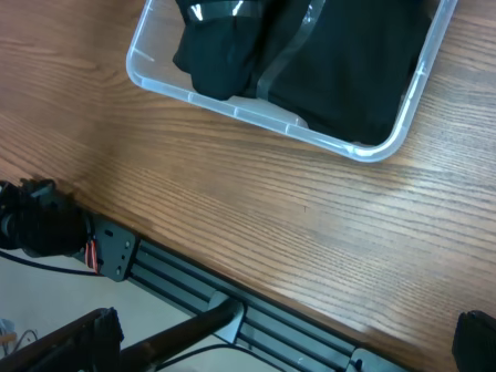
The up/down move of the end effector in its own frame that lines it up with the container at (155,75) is 1.3 in up.
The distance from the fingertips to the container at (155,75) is 13.5 in.
